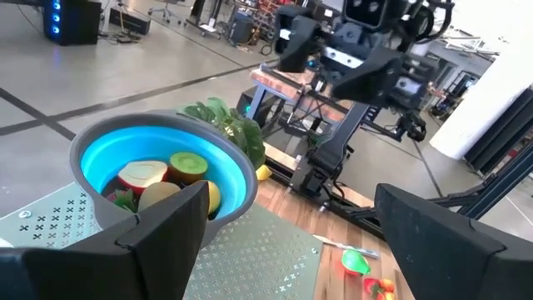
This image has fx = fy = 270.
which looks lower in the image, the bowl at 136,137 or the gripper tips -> the gripper tips
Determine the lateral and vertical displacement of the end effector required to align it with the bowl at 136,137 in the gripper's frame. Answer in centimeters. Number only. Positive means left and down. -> [18.2, 4.5]
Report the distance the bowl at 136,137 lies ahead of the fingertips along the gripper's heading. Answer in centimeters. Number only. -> 23.8
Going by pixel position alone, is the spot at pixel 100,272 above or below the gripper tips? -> below
